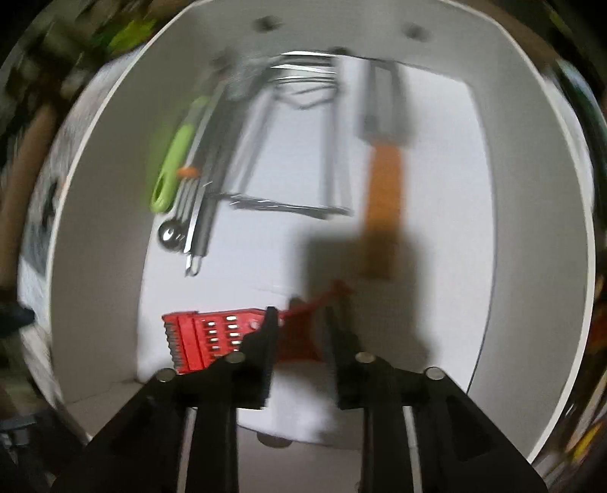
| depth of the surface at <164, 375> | 6 centimeters |
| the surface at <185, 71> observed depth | 19 centimeters |
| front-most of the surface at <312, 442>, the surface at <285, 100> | the surface at <312, 442> |
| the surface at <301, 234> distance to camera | 17 centimeters |
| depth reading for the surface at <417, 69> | 17 centimeters |
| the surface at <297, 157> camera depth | 18 centimeters |
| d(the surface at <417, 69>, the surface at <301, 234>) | 22 centimeters |
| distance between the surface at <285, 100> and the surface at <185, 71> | 14 centimeters |
